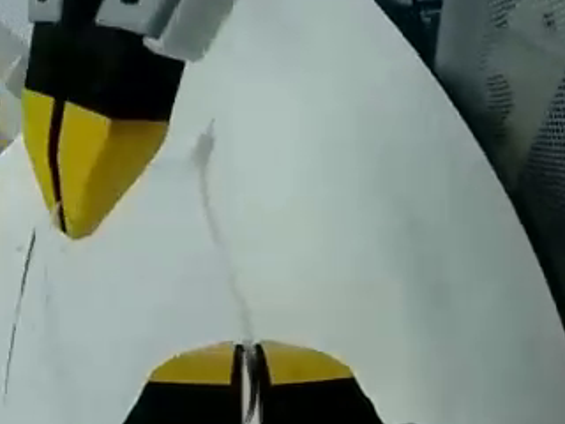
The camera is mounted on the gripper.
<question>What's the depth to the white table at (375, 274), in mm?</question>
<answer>234 millimetres</answer>
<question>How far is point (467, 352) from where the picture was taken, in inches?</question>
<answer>7.2 inches</answer>
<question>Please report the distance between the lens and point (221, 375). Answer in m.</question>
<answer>0.091 metres</answer>
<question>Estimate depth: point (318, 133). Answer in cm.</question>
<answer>31.4 centimetres</answer>
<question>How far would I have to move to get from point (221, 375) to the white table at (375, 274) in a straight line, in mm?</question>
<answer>161 millimetres</answer>
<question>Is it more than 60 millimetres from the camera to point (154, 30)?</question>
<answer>yes</answer>
